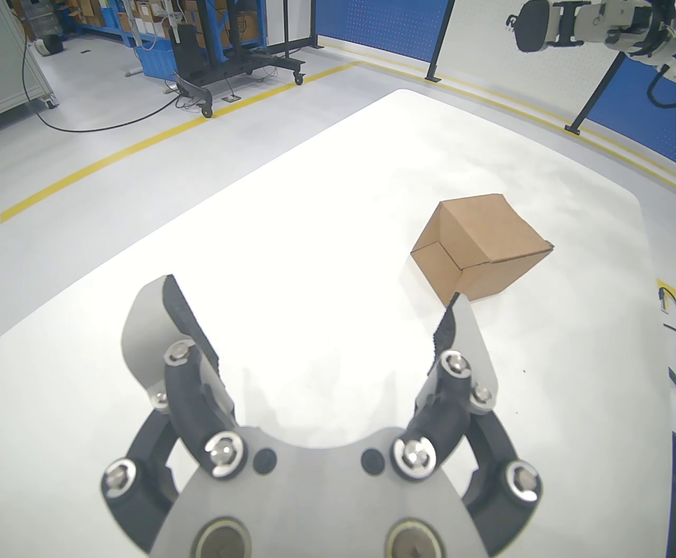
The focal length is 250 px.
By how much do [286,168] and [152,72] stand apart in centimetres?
292.1

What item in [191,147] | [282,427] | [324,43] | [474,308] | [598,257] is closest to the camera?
[282,427]

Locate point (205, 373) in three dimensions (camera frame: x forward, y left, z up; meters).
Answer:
(0.083, 0.039, -0.030)

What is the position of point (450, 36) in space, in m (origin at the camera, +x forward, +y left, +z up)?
(2.209, -1.201, 2.329)

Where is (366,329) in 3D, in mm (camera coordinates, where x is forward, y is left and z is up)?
(246, -42, -45)

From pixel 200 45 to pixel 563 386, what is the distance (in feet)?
9.599

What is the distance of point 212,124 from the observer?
170.4 cm

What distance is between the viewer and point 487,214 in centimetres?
23.9

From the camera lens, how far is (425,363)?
233 mm

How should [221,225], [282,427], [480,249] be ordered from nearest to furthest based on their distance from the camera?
[282,427] < [480,249] < [221,225]

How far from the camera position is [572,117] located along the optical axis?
207.2 centimetres

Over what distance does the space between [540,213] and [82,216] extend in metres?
1.716

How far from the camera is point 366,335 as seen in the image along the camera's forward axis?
9.59 inches

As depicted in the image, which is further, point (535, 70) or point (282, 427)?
point (535, 70)

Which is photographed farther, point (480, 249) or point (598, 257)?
point (598, 257)

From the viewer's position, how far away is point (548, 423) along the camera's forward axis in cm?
21.1

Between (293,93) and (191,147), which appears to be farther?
(293,93)

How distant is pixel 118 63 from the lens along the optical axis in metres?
2.492

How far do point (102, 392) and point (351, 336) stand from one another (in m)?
0.212

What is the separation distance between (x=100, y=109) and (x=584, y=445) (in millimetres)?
3010

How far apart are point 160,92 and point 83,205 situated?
57.43 inches

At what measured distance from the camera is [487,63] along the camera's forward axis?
2187 mm

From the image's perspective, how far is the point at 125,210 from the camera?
3.909ft
